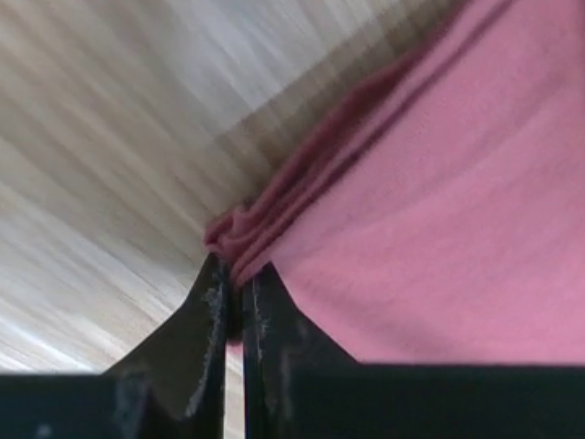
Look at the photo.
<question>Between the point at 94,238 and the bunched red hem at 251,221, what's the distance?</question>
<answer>3.4 centimeters</answer>
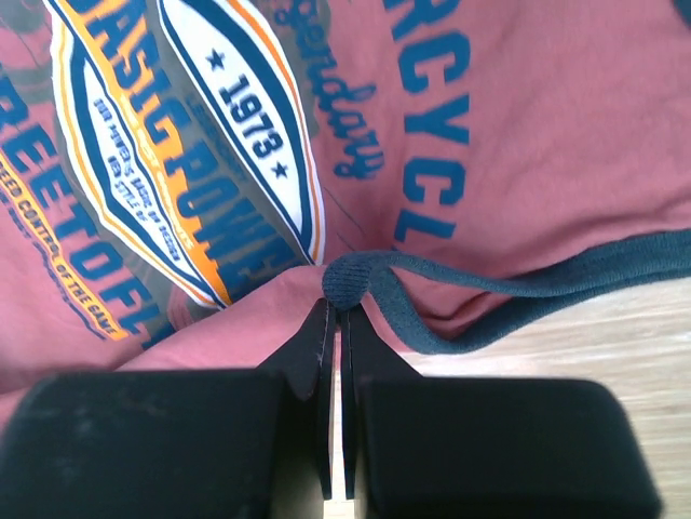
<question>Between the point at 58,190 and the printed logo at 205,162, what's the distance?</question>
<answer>9.0 centimeters</answer>
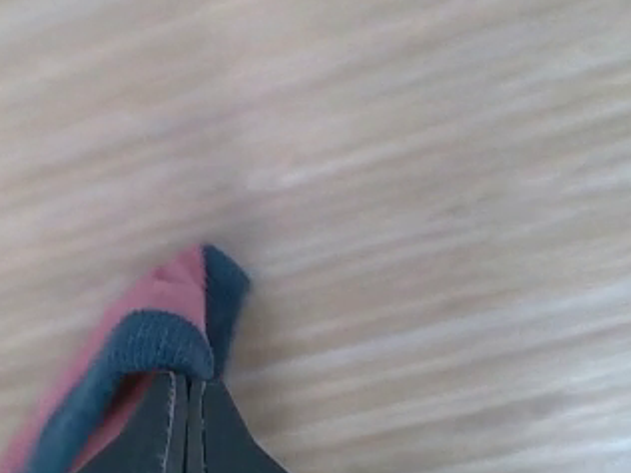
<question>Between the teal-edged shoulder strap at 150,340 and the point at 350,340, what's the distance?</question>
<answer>5.1 centimeters</answer>
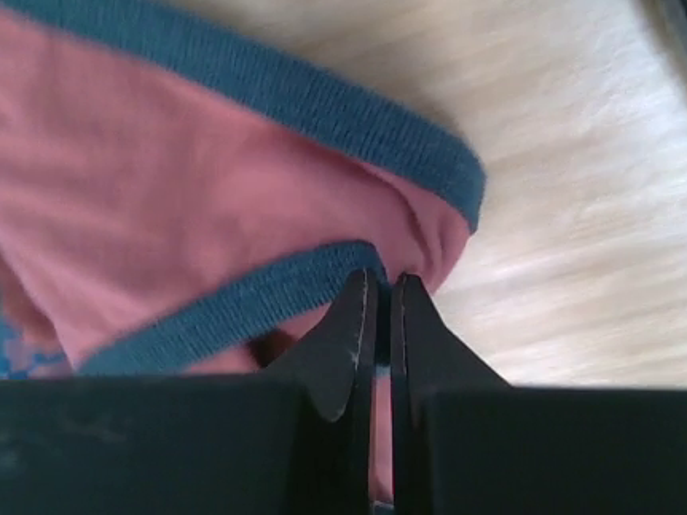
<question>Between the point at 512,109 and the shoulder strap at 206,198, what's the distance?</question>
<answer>8.0 centimeters</answer>
